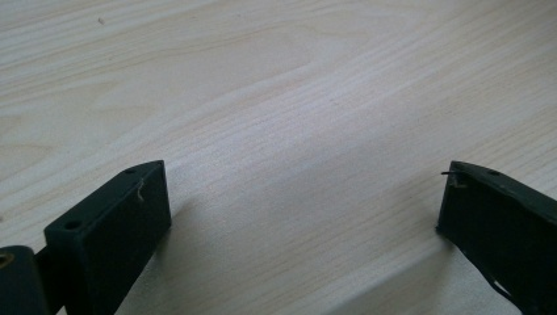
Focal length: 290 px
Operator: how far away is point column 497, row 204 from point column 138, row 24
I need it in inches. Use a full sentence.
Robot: A straight line from point column 138, row 24 to point column 497, row 204 would be 6.5 in long.
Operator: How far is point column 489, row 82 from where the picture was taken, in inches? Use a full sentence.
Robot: The camera is separated from point column 489, row 82 by 5.1 in.
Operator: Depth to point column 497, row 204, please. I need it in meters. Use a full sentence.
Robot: From the lens, point column 497, row 204 is about 0.065 m away.
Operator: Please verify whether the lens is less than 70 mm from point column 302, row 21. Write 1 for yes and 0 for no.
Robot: 0
